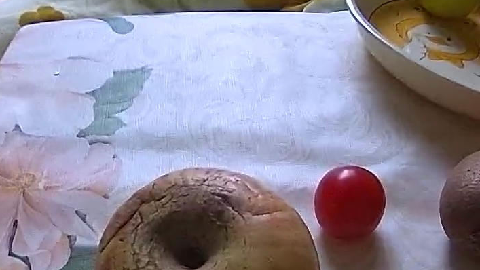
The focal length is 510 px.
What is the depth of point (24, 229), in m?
0.216
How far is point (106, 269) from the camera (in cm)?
12.7
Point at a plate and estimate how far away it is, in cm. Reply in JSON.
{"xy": [452, 87], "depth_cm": 23.6}
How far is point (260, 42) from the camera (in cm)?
32.3
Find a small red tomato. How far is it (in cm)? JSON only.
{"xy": [350, 198], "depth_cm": 19.7}
